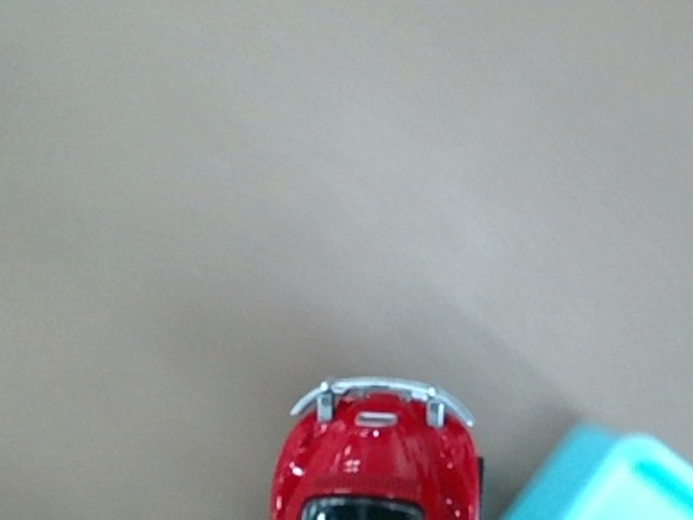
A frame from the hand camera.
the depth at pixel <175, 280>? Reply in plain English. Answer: The depth of pixel <175, 280> is 394 mm.
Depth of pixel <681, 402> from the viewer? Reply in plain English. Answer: Pixel <681, 402> is at a depth of 363 mm.
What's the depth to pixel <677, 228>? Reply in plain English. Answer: From the look of it, pixel <677, 228> is 368 mm from the camera.
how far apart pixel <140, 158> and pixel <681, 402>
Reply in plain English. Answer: In the real scene, pixel <140, 158> and pixel <681, 402> are separated by 327 mm, point to point.
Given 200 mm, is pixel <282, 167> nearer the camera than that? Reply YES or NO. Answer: NO
